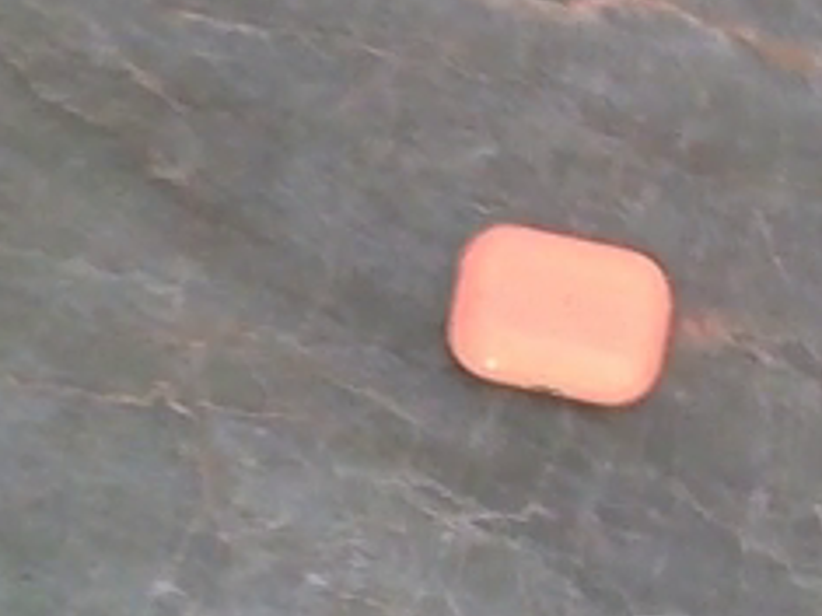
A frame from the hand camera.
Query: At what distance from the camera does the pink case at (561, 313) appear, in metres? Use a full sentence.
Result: The pink case at (561, 313) has a depth from the camera of 0.372 metres.
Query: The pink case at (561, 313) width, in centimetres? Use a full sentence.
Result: To fit around the pink case at (561, 313), the fingers should spread 6.0 centimetres.
